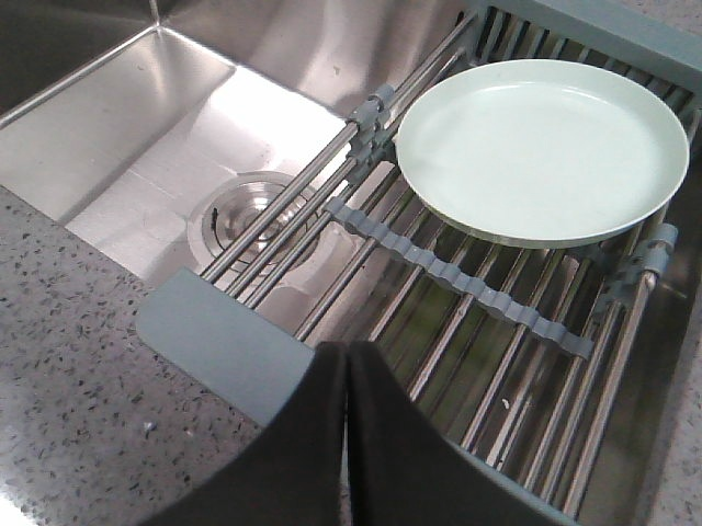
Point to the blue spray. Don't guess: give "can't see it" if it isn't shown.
can't see it

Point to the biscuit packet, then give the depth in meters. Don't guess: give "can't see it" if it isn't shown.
can't see it

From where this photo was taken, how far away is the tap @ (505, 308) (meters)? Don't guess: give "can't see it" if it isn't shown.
can't see it

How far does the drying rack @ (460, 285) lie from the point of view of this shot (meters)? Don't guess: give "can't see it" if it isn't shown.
~0.313 m.

